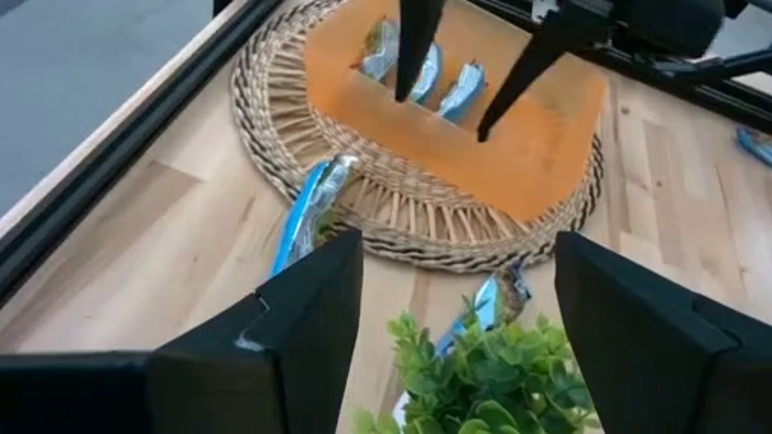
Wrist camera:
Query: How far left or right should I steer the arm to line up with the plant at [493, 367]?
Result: right by 2.2 cm
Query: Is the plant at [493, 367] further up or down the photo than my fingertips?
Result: down
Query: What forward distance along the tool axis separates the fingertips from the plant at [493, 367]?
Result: 6.8 cm
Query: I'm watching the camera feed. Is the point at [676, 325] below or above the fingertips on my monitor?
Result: below
